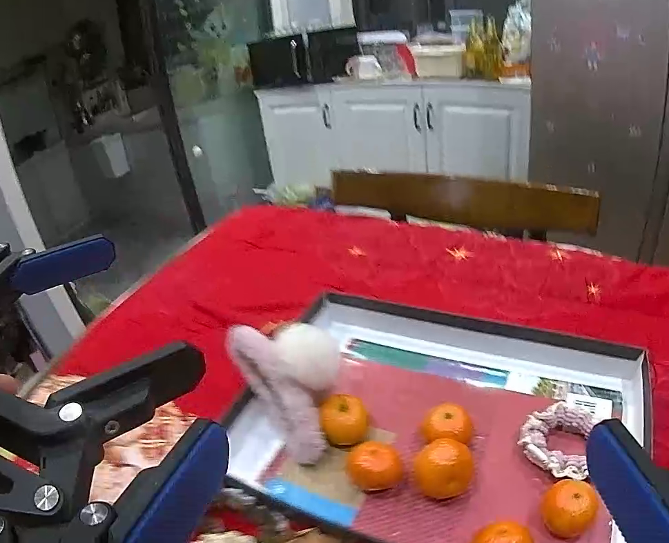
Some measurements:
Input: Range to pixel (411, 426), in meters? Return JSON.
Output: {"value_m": 0.31}
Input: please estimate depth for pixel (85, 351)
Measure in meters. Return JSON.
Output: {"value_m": 0.47}
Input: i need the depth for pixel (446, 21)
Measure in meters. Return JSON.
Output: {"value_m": 1.73}
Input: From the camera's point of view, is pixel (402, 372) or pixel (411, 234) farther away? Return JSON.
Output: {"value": "pixel (411, 234)"}
